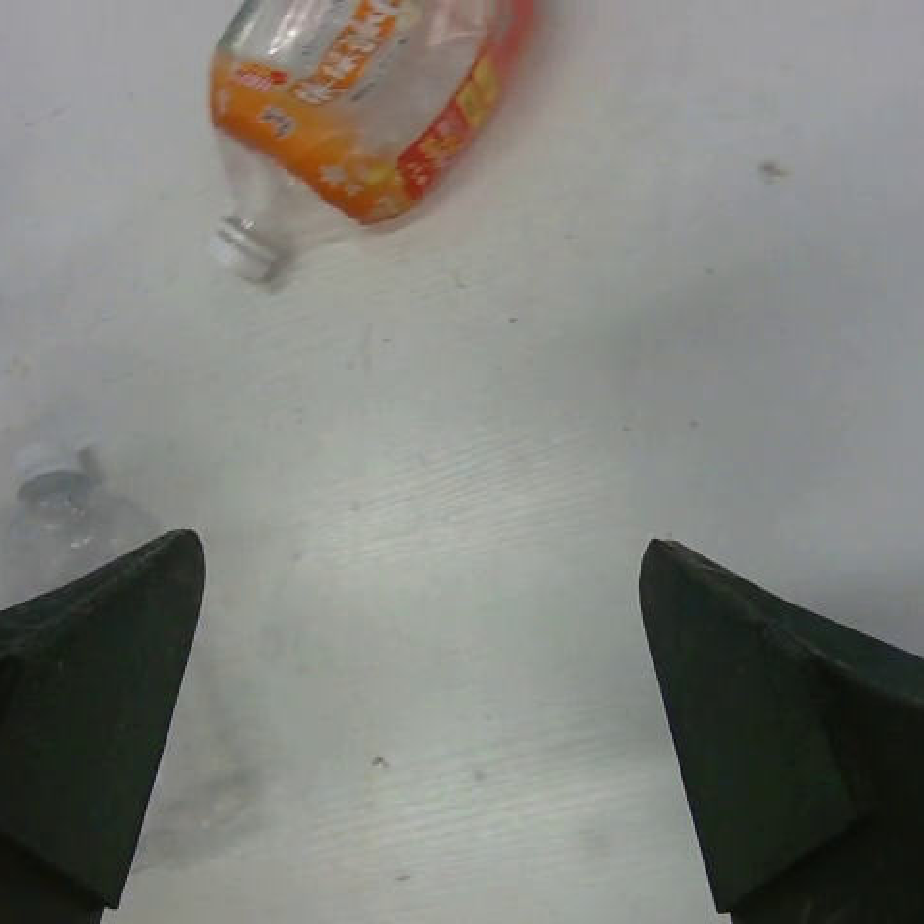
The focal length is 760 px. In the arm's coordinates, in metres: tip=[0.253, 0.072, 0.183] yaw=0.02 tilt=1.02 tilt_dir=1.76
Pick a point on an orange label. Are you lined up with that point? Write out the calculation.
Orange label: pixel (280, 120)
Going straight down, the gripper lands at: (541, 555)
Error right in the picture ≈ -0.101 m
Error up in the picture ≈ 0.184 m
Picture right, in the arm's axes = (cos(yaw), sin(yaw)) = (cos(0.02), sin(0.02)) = (1.000, 0.020)
Picture up, in the arm's axes = (-sin(yaw), cos(yaw)) = (-0.020, 1.000)
Move = error right × picture right + error up × picture up = -0.101 × (1.000, 0.020) + 0.184 × (-0.020, 1.000) = (-0.105, 0.182) m
Target = tip + move = (0.253, 0.072) + (-0.105, 0.182) = (0.148, 0.254) m
Length of the move = √((-0.105)² + 0.182²) = 0.210 m
Lined up (within 0.02 m)? 0.210 ≥ 0.02, so no
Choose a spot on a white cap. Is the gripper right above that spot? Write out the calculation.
White cap: pixel (237, 245)
Going straight down, the gripper lands at: (541, 555)
Error right in the picture ≈ -0.136 m
Error up in the picture ≈ 0.144 m
Picture right, in the arm's axes = (cos(yaw), sin(yaw)) = (cos(0.02), sin(0.02)) = (1.000, 0.020)
Picture up, in the arm's axes = (-sin(yaw), cos(yaw)) = (-0.020, 1.000)
Move = error right × picture right + error up × picture up = -0.136 × (1.000, 0.020) + 0.144 × (-0.020, 1.000) = (-0.139, 0.141) m
Target = tip + move = (0.253, 0.072) + (-0.139, 0.141) = (0.114, 0.213) m
Length of the move = √((-0.139)² + 0.141²) = 0.198 m
Lined up (within 0.02 m)? 0.198 ≥ 0.02, so no
